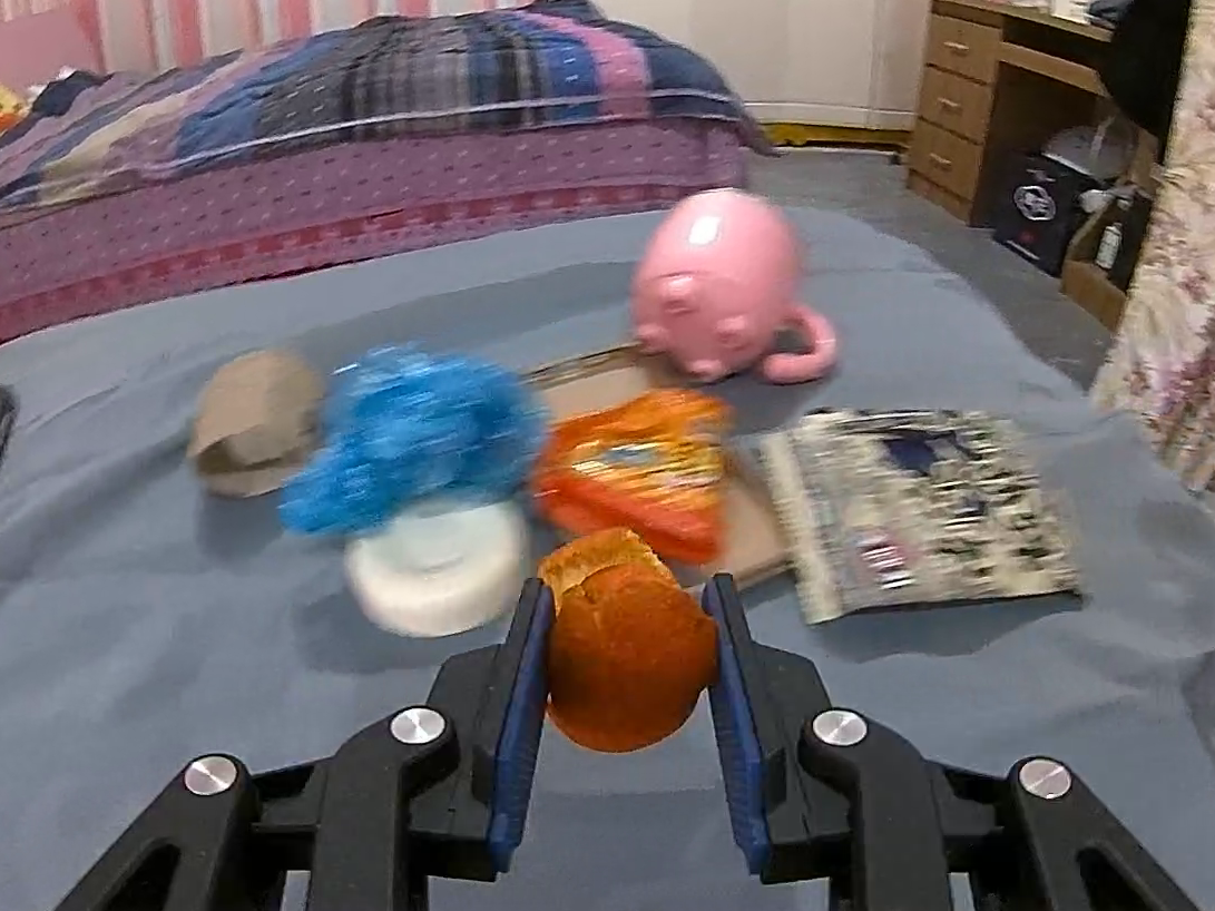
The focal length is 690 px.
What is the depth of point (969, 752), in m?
0.170
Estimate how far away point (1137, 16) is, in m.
0.974
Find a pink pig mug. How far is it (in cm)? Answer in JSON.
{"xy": [715, 286], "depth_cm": 28.7}
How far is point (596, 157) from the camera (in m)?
1.094
